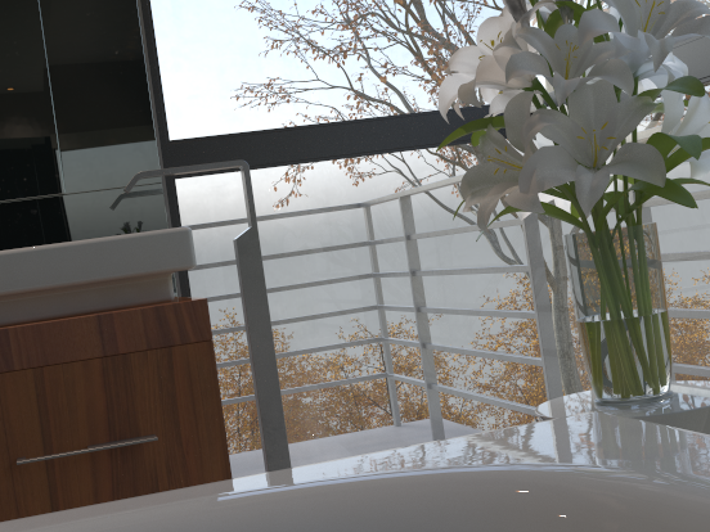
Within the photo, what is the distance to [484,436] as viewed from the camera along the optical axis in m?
1.47

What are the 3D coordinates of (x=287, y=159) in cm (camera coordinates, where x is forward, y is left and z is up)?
(279, 17, 26)

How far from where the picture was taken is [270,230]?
5151 millimetres

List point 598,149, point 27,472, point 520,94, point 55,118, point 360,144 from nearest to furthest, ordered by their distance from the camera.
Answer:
point 598,149
point 520,94
point 27,472
point 55,118
point 360,144

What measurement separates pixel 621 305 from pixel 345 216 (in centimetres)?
371

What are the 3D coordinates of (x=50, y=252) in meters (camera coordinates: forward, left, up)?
(2.23, 0.60, 0.03)

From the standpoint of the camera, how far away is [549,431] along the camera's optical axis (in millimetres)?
1443

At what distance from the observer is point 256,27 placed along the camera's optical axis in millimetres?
5305

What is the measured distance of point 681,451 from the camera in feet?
4.01

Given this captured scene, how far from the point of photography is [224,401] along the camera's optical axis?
333 inches

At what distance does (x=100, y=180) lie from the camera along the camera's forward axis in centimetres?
265

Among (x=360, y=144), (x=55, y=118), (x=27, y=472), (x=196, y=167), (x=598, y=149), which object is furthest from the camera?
(x=360, y=144)

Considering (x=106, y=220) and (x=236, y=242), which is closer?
(x=236, y=242)

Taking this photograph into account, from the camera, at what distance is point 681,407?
162cm

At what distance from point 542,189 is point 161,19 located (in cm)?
388

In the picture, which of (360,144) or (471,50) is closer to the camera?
(471,50)

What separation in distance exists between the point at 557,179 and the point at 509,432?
1.18 ft

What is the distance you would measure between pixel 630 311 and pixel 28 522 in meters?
0.89

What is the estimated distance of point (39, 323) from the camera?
2.16 m

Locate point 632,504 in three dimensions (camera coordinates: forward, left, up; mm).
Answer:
(1101, -263, -226)

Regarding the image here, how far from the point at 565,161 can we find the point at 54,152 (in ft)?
4.60

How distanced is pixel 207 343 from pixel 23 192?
2.18 ft

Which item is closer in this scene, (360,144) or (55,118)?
(55,118)
